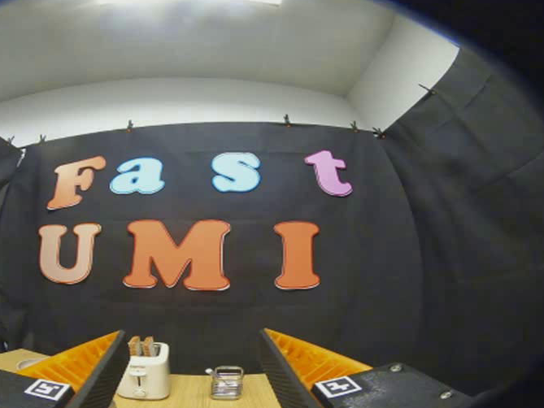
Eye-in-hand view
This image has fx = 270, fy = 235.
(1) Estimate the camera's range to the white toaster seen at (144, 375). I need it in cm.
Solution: 46.1 centimetres
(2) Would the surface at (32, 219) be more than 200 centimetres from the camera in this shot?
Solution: no
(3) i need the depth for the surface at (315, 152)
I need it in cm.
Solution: 119.9 centimetres
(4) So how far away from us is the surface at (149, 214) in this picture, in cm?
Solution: 93.6 centimetres
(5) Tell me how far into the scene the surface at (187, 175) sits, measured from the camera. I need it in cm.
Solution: 103.2 centimetres
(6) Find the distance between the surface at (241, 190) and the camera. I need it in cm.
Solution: 104.5 centimetres
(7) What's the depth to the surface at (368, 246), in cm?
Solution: 106.0 centimetres
